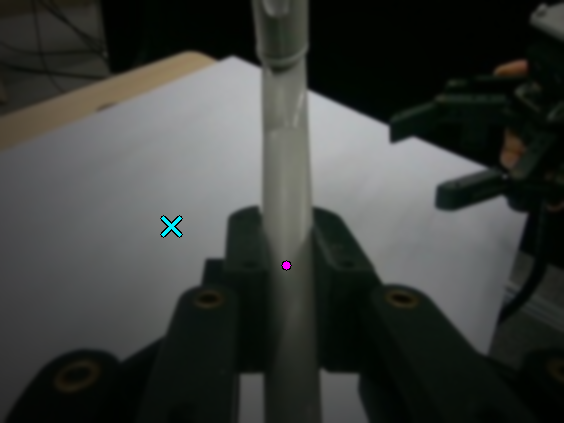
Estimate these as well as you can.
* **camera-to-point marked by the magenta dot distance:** 9 centimetres
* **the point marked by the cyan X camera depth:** 36 centimetres
